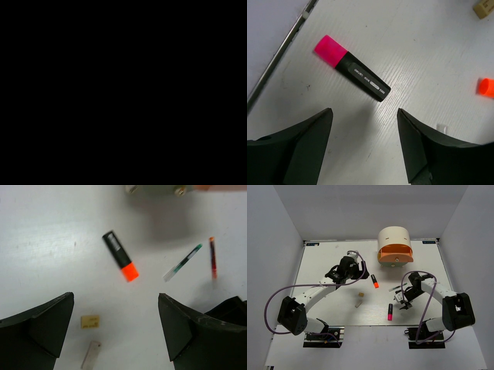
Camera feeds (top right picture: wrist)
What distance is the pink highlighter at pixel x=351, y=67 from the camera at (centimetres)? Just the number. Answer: 18.0
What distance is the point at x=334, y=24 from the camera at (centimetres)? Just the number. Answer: 19.1
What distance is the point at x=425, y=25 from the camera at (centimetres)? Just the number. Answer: 21.3
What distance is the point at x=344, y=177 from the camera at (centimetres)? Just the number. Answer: 19.8
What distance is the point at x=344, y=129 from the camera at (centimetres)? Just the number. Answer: 19.6
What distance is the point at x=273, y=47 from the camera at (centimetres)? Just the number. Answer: 17.7
